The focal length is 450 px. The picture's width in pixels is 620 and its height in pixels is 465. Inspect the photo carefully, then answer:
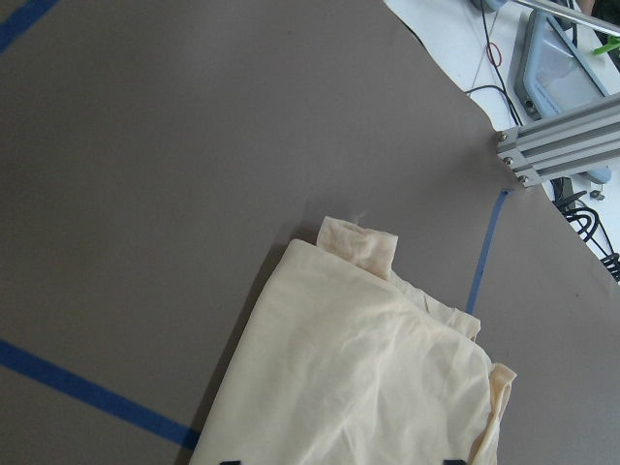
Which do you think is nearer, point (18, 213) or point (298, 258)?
point (18, 213)

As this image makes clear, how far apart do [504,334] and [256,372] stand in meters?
0.285

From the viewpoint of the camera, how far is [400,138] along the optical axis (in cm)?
40.6

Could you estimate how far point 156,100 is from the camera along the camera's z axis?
27.6 cm

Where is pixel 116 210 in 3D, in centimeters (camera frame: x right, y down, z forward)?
(-10.8, -1.4, 25.2)

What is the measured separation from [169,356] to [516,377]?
14.07 inches

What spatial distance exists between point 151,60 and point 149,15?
1.22 inches

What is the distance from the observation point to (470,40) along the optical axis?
703 millimetres

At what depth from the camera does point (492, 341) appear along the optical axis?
0.439 metres

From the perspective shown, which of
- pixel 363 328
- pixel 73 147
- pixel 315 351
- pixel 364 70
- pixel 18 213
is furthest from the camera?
pixel 364 70

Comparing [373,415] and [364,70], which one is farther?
[364,70]

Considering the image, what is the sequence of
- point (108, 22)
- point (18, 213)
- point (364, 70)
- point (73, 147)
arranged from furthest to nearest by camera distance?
point (364, 70)
point (108, 22)
point (73, 147)
point (18, 213)

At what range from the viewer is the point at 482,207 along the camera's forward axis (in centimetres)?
46.4

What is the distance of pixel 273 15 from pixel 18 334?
0.273m

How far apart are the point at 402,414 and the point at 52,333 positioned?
0.252 metres

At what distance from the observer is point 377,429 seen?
0.329 metres

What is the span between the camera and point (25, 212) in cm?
22.6

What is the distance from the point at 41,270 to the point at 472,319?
1.132ft

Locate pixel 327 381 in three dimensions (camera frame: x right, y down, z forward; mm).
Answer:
(12, 101, 311)

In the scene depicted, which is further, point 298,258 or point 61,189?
point 298,258

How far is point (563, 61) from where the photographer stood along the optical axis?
32.92 inches

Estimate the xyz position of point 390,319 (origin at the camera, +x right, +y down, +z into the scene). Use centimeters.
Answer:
(6.2, 6.5, 34.9)

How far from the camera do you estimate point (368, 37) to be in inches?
15.82
